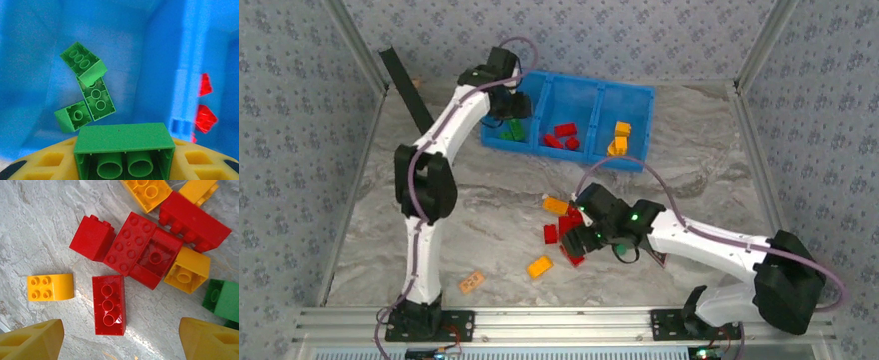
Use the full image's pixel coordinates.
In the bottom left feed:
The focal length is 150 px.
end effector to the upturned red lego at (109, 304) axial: 6.1 cm
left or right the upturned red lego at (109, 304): Left
